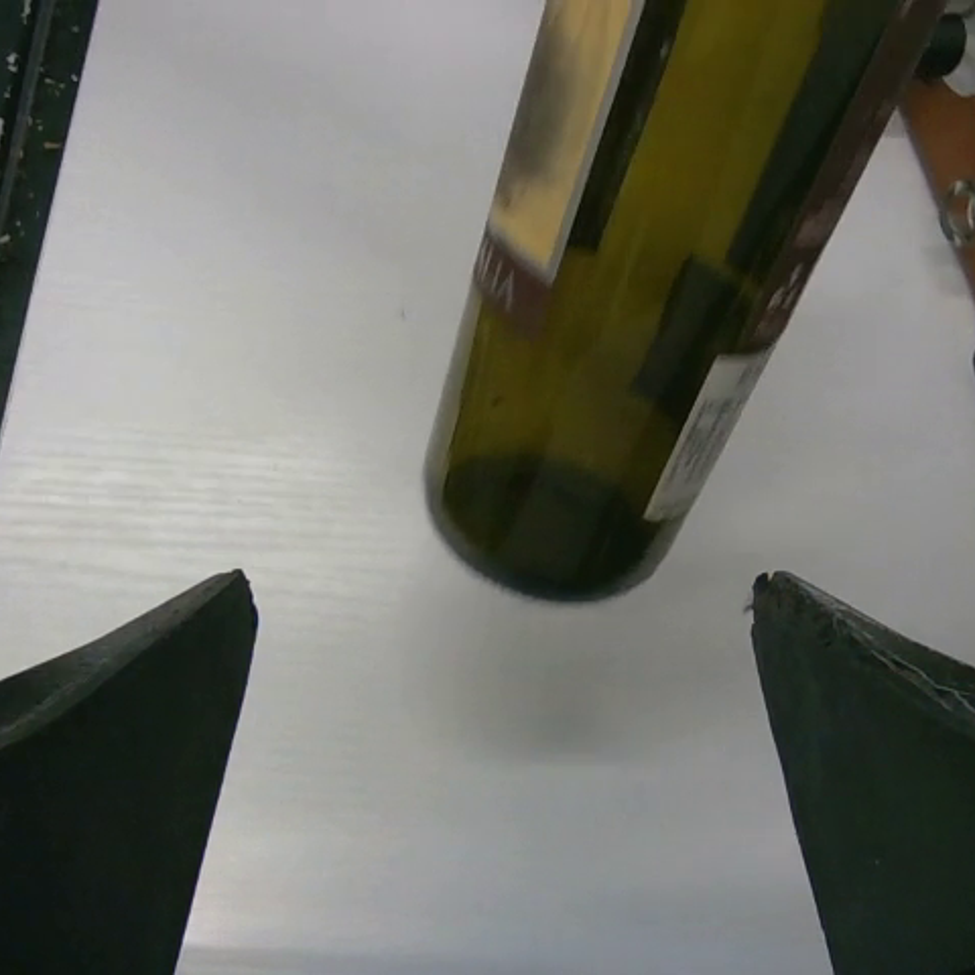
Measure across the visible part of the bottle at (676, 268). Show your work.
True size ≈ 6.8 cm
Edge pixels: (499, 179), (786, 324)
Size in the image = √((786 - 499)² + (324 - 179)²) = 322 px
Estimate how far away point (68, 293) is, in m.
0.34
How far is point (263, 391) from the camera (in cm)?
34.6
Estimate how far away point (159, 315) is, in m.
0.35
